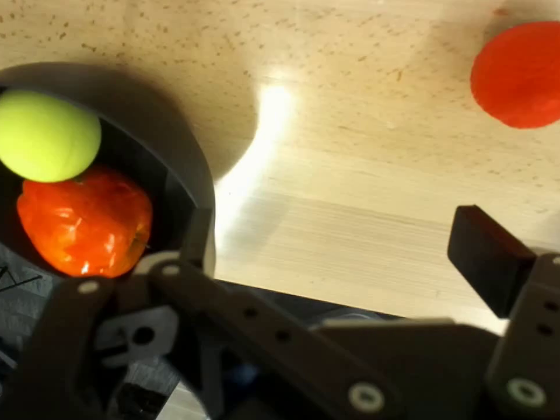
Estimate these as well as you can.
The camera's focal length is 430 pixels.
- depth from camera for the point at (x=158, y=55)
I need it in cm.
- About 24.1cm.
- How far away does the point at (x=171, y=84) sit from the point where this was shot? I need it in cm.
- About 25.3cm from the camera.
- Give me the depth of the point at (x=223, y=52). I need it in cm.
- Depth: 23.2cm.
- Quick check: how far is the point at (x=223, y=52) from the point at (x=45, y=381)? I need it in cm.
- Looks like 19.6cm.
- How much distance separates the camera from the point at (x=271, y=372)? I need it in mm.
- It's roughly 75mm from the lens.
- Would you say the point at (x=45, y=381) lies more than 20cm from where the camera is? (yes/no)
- no
